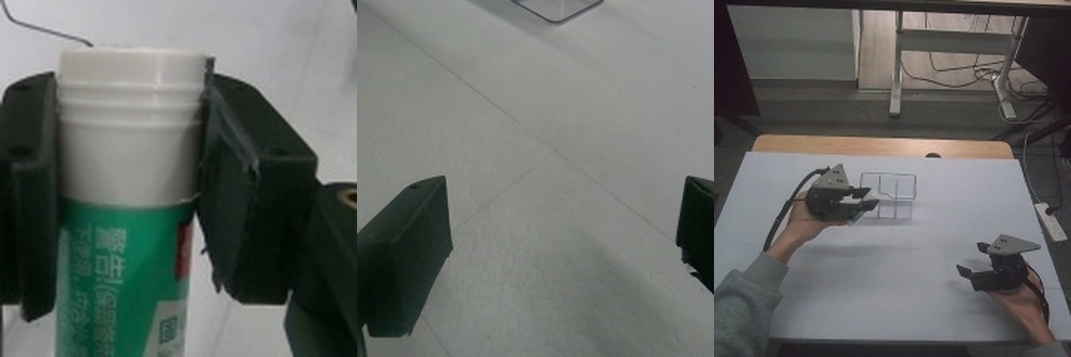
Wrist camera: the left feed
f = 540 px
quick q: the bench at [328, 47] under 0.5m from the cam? Yes.
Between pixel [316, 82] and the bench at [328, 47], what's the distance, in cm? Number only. 3.6
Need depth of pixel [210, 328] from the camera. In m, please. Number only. 0.236
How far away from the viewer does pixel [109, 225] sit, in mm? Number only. 94
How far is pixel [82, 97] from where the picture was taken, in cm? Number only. 9.4
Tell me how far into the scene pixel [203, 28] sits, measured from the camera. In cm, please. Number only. 36.7
